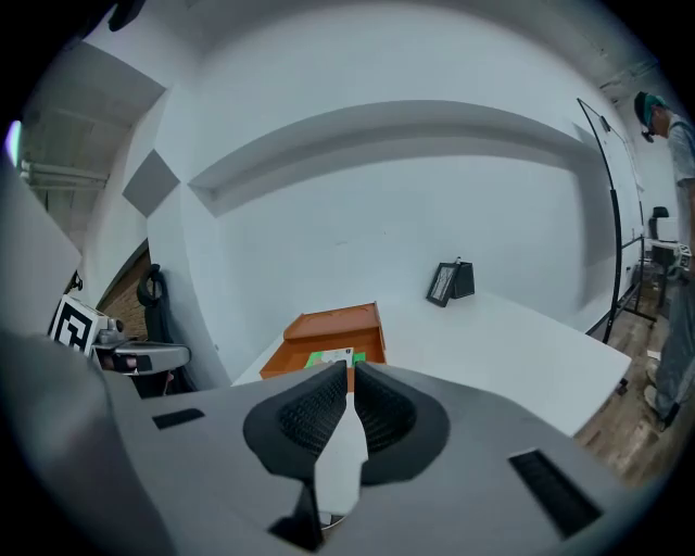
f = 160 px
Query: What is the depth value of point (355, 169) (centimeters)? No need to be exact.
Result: Approximately 62 centimeters.
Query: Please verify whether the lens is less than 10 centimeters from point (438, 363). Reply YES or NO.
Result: NO
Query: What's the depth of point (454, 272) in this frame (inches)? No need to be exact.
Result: The depth is 21 inches.
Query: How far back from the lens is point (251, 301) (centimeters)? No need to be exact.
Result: 75 centimeters.
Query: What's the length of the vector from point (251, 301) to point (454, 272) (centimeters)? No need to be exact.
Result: Close to 91 centimeters.
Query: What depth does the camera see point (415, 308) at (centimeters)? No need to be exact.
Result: The camera is 59 centimeters from point (415, 308).
